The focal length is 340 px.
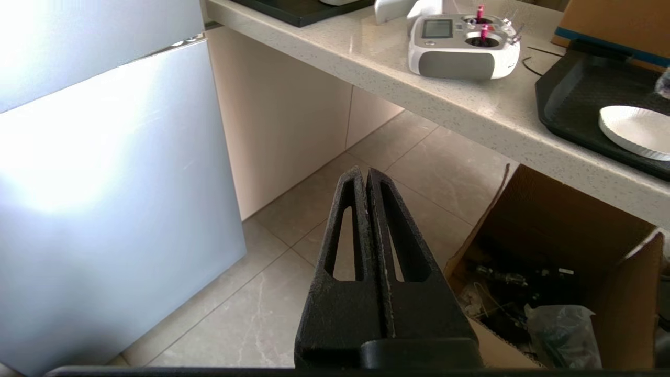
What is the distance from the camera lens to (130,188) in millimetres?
721

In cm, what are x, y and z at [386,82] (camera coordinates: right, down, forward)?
(7.5, -15.7, 50.4)

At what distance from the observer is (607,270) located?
3.511ft

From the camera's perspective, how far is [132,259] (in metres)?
0.82

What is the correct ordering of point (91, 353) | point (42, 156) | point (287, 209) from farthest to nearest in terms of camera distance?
point (287, 209), point (91, 353), point (42, 156)

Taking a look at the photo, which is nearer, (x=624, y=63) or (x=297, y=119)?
(x=624, y=63)

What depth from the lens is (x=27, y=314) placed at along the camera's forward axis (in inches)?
27.40

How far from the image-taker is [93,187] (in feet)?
2.17

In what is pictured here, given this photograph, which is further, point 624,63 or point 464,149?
point 464,149

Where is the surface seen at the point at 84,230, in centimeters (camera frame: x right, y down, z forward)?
(-52.5, 9.1, 69.0)

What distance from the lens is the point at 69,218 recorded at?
65.4 centimetres

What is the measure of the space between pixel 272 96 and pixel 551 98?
0.77 m

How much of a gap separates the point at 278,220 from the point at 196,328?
47.6 centimetres

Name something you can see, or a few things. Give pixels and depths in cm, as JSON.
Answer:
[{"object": "black tray", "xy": [585, 99], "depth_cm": 49.1}, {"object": "open cardboard box", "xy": [555, 252], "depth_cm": 114.2}, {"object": "white plate", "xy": [636, 131], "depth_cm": 43.2}]

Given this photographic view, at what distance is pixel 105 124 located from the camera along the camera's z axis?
2.038 ft

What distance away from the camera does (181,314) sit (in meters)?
1.06

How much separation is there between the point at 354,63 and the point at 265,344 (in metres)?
0.87

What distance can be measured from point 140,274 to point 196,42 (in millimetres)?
594
